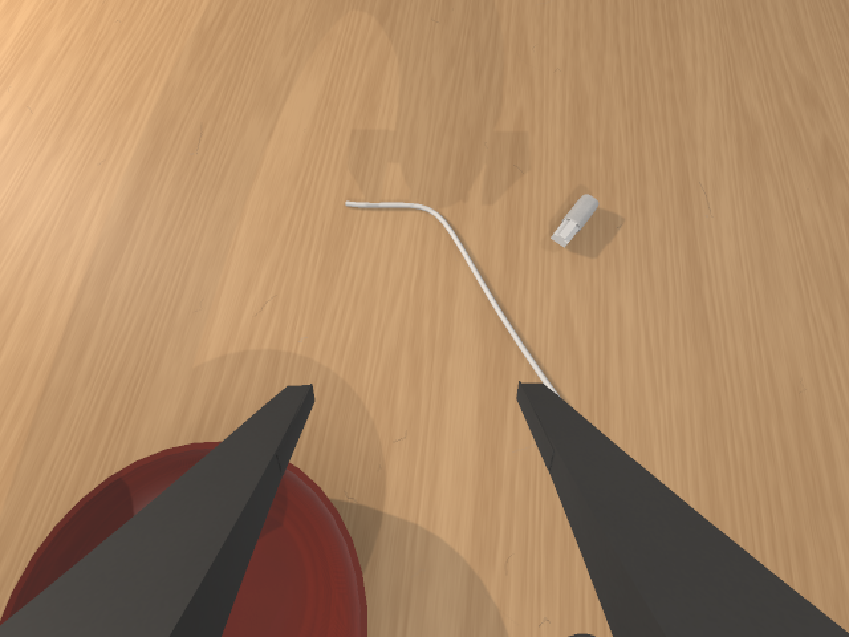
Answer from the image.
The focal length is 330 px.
Relative to the gripper, the plug seen at (575, 219) is on the right.
The lateral and vertical move bringing the gripper in line with the bowl seen at (281, 572) is 7.0 cm to the left and 12.0 cm down.
The surface at (145, 239) lies roughly 23.6 cm from the fingertips.
Relative to the end effector, the surface at (624, 102) falls on the right.
